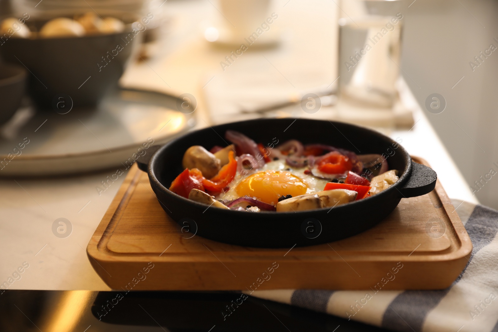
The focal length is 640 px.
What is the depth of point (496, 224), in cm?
43.5
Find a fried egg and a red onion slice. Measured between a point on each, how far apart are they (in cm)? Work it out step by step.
Fried egg: at (274, 183), depth: about 43.8 cm
Red onion slice: at (253, 203), depth: about 41.6 cm
Offset across the image: about 1.9 cm
Depth offset = 43.8 - 41.6 = 2.2 cm
Straight-line distance = sqrt(offset across the image^2 + depth offset^2) = sqrt(1.9^2 + 2.2^2) = 2.9 cm
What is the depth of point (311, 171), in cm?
47.5
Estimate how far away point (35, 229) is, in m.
0.48
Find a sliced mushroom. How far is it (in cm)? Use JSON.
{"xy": [317, 200], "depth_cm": 38.7}
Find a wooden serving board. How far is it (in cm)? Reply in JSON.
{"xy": [296, 268], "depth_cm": 38.1}
